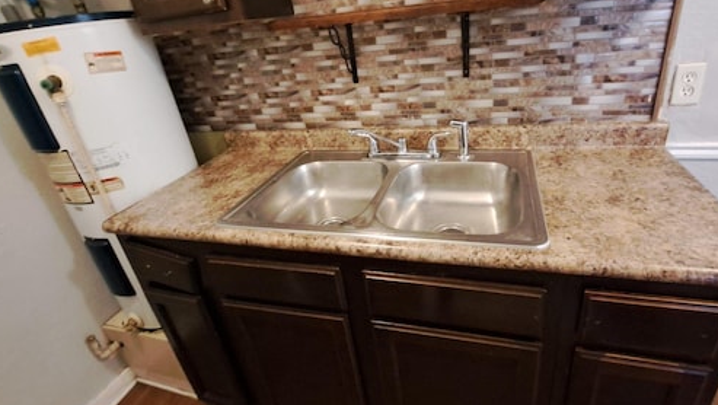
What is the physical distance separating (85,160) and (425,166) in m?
1.08

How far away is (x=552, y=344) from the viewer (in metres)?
0.84

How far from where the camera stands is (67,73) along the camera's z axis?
3.70ft

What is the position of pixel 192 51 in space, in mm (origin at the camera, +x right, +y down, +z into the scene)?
(-656, -601, 1527)

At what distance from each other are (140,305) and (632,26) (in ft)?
6.43

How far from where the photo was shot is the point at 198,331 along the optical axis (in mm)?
1256

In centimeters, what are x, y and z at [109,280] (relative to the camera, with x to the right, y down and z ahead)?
(-94, 29, 149)

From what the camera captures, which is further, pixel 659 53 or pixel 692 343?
pixel 659 53

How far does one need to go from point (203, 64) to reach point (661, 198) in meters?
1.60

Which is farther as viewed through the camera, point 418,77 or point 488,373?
point 418,77

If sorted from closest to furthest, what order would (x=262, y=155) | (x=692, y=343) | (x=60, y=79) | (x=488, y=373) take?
(x=692, y=343)
(x=488, y=373)
(x=60, y=79)
(x=262, y=155)

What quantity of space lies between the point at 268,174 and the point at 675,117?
52.4 inches

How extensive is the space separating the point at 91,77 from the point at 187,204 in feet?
1.52

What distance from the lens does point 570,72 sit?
1.13 m

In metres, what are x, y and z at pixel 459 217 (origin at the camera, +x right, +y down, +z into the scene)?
(0.33, 0.05, 1.22)

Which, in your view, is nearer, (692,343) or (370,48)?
(692,343)

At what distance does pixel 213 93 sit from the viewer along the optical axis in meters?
1.59

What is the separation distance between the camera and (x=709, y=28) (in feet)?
3.33

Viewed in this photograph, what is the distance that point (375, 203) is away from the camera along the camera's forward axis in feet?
3.53

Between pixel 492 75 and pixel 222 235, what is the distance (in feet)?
3.14

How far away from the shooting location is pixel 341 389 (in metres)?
1.16

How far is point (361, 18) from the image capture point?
1.16m

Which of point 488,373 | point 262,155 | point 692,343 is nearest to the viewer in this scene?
point 692,343
